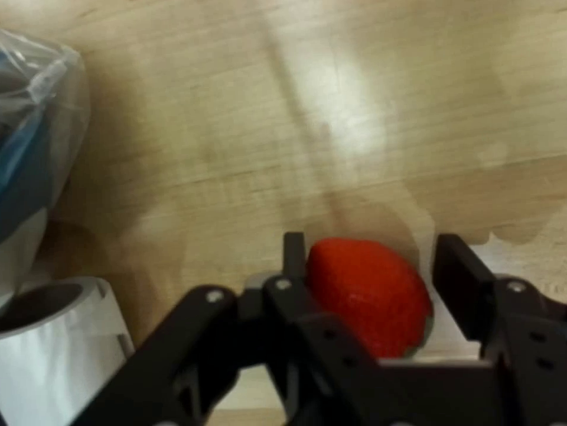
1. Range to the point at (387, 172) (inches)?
approximately 6.6 in
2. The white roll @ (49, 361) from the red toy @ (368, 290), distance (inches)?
approximately 5.5 in
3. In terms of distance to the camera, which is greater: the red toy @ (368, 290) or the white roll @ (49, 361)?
the white roll
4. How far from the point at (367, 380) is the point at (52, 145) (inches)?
approximately 5.4 in
